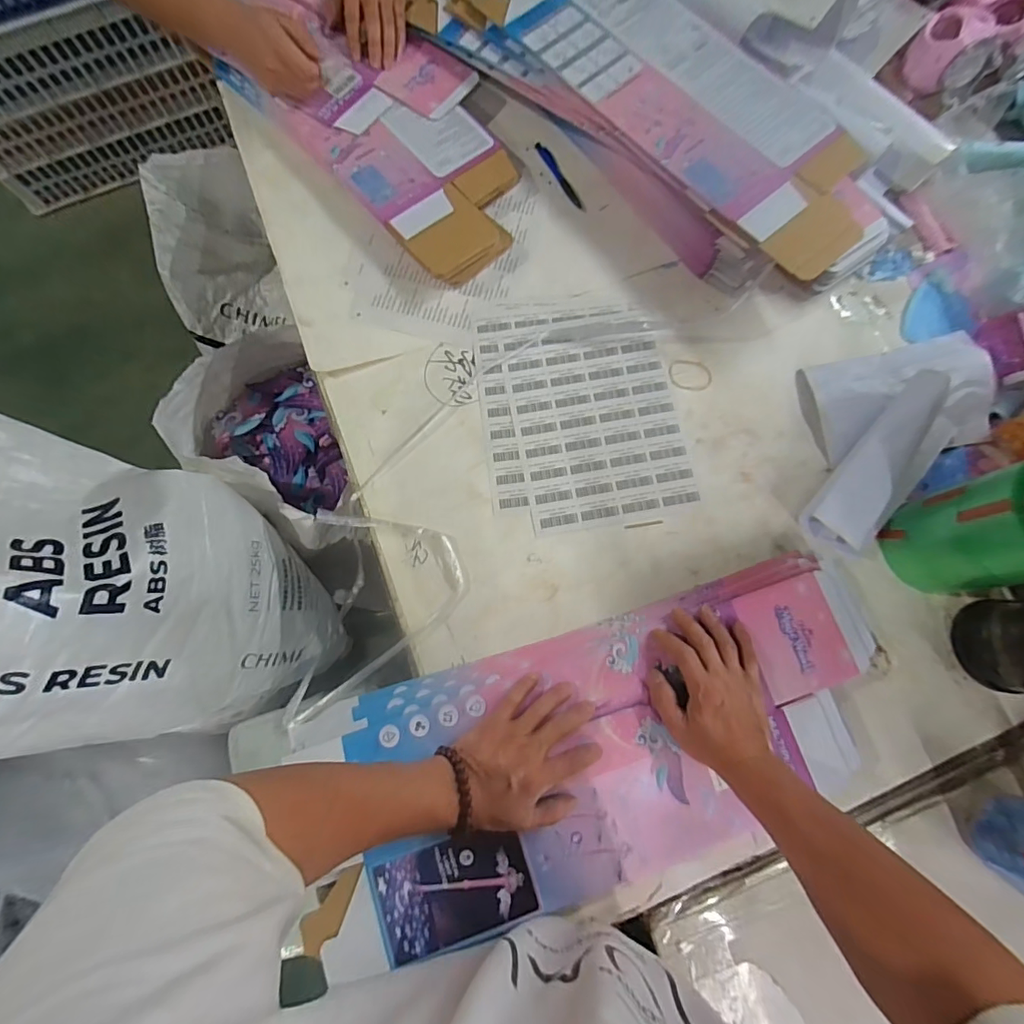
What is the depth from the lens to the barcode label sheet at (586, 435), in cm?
61.3
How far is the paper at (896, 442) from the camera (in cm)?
57.2
